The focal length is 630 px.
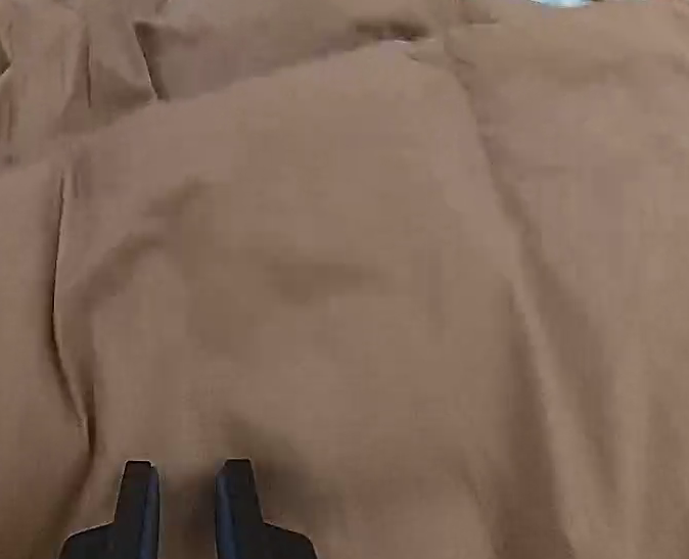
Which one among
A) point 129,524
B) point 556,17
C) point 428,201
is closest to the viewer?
point 129,524

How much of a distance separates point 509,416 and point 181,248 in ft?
0.252

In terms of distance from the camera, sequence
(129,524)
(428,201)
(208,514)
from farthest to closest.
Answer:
(428,201) > (208,514) > (129,524)

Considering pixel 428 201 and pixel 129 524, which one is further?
pixel 428 201

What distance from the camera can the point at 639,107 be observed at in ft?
0.492

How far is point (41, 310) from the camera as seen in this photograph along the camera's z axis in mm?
125

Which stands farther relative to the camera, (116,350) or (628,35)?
(628,35)

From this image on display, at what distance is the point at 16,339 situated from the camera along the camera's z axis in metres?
0.121

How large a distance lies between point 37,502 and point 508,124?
138mm

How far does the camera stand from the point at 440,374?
127 millimetres

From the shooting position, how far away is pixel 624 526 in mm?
118

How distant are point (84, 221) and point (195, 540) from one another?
0.074 metres

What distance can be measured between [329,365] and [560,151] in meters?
0.077

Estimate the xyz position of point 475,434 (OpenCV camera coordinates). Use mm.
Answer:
(28, 31, 124)

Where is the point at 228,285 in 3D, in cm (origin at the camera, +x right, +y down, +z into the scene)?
(-2.4, 0.1, 12.8)

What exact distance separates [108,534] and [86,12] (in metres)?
0.178

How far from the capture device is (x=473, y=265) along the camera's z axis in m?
0.133

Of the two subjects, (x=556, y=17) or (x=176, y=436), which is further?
(x=556, y=17)

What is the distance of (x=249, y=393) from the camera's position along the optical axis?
0.121 meters

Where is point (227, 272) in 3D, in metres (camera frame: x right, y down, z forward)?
(-0.024, -0.002, 0.128)

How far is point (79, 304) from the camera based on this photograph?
0.408ft

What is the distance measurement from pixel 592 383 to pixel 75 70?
173 millimetres

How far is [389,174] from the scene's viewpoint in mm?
137
